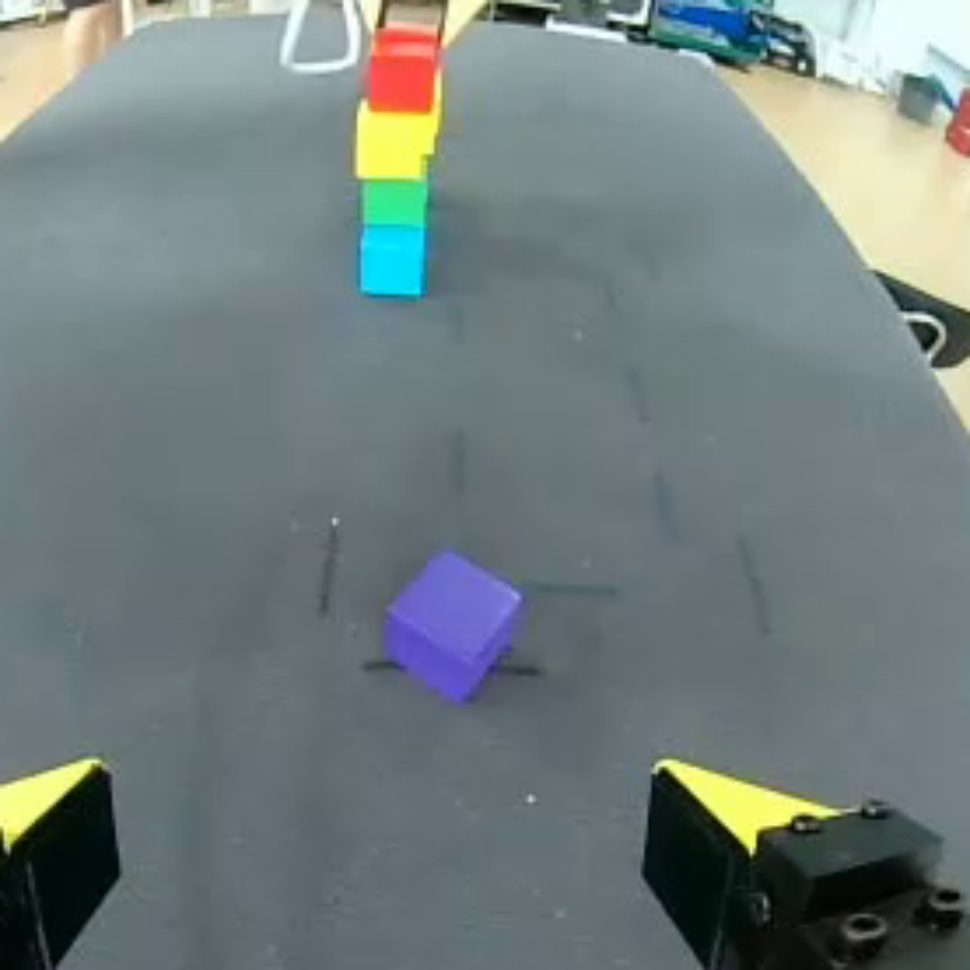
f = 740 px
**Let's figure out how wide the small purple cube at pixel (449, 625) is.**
34 millimetres

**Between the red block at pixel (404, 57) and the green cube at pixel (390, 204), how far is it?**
73 millimetres

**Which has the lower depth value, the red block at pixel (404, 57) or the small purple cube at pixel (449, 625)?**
the small purple cube

